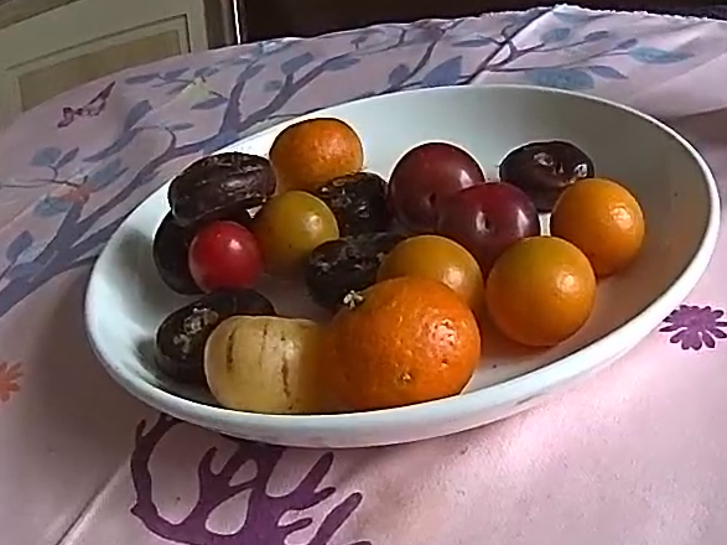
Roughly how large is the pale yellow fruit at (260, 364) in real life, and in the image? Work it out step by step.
Physical span ~ 2.9 cm
Edges: (255, 413), (267, 316)
Apparent span = sqrt((267 - 255)**2 + (413 - 316)**2) = 98 px
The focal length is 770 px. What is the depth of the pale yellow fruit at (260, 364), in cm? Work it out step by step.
Depth = focal length * physical span / apparent span = 770 * 2.9 / 98 = 22.8 cm
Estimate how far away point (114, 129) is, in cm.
54.4
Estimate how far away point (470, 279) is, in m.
0.25
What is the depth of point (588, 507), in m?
0.21
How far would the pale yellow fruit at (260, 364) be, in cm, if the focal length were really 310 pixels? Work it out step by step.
Depth = focal length * physical span / apparent span = 310 * 2.9 / 98 = 9.2 cm
